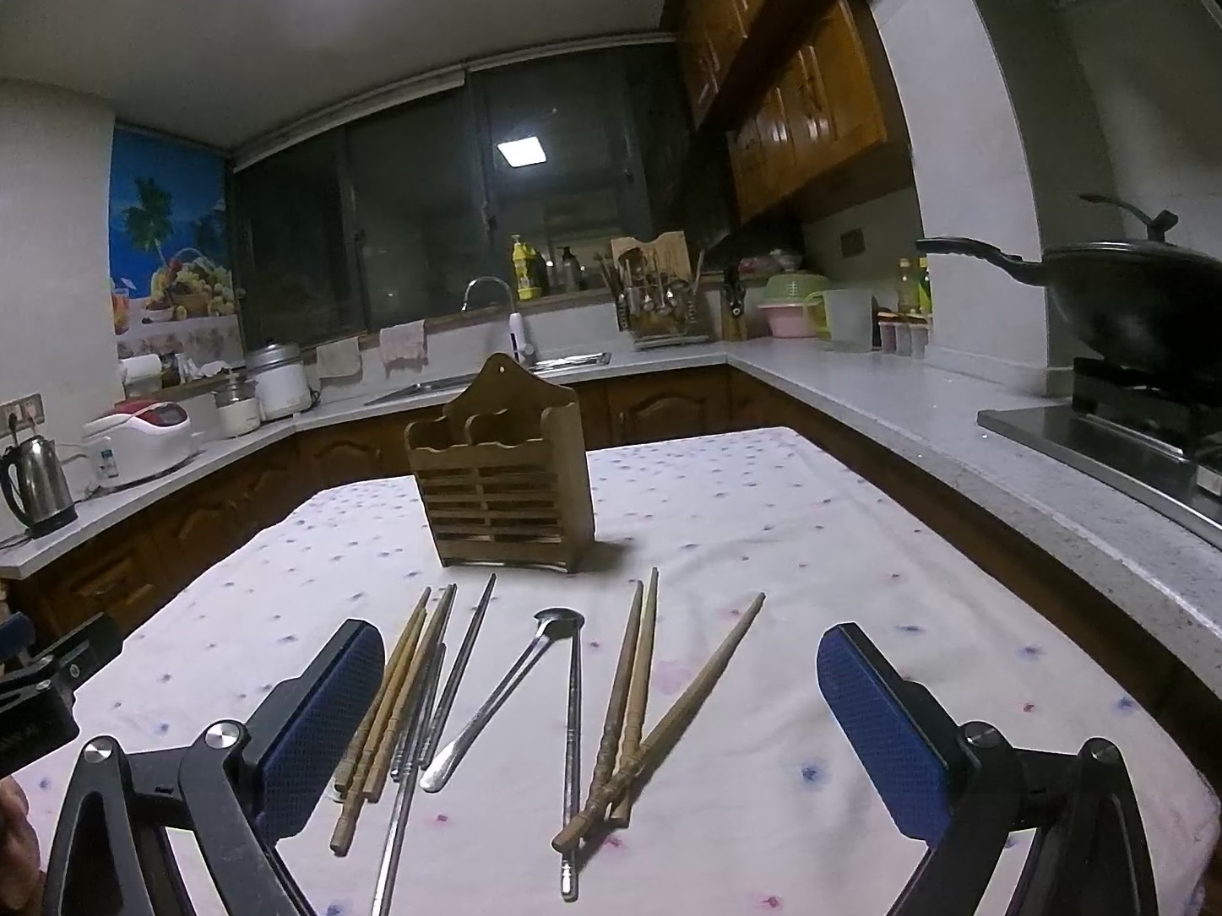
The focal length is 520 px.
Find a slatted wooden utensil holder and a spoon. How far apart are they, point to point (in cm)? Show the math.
Slatted wooden utensil holder: pixel (500, 471), depth: about 42.3 cm
Spoon: pixel (556, 620), depth: about 35.9 cm
Difference in the image plane: about 11.7 cm
Depth difference = 42.3 - 35.9 = 6.4 cm
Total distance = sqrt(difference in the image plane^2 + depth difference^2) = sqrt(11.7^2 + 6.4^2) = 13.3 cm
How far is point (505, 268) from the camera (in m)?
2.037
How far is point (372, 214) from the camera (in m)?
2.005
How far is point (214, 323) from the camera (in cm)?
185.5
